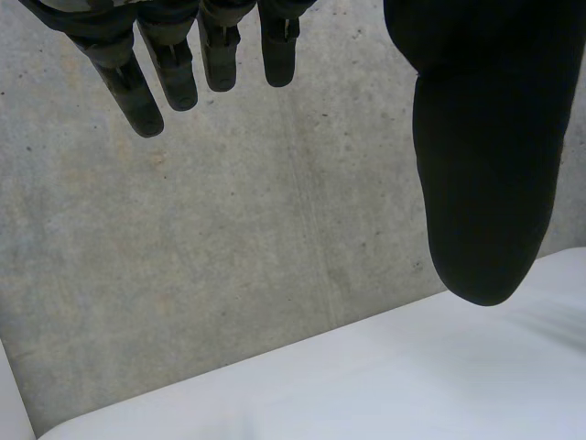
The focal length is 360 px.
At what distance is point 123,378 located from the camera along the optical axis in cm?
64.8

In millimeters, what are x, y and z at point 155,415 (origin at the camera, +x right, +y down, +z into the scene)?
(-226, 314, 582)

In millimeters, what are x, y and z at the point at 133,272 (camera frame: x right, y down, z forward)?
(-287, 89, 641)

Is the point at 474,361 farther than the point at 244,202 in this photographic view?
No

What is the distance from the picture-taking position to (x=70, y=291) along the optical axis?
2.032 ft

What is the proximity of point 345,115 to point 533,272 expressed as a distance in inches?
21.24

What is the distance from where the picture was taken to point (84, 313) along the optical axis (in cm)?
62.7

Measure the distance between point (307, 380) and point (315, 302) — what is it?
0.575ft

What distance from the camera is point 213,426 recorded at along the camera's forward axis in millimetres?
522

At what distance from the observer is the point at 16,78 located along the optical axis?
580mm

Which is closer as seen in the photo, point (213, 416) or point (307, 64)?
point (213, 416)

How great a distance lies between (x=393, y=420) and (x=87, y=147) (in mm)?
632

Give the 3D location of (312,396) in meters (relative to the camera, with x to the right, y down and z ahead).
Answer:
(0.028, 0.261, 0.539)

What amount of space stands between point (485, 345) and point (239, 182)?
50.1 centimetres

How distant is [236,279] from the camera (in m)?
0.69

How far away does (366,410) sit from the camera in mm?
482

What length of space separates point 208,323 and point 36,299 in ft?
0.96

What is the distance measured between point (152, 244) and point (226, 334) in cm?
21.9

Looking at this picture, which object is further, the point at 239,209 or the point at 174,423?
the point at 239,209

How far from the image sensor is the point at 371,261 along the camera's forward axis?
75.2 cm

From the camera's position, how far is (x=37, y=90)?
1.925 ft
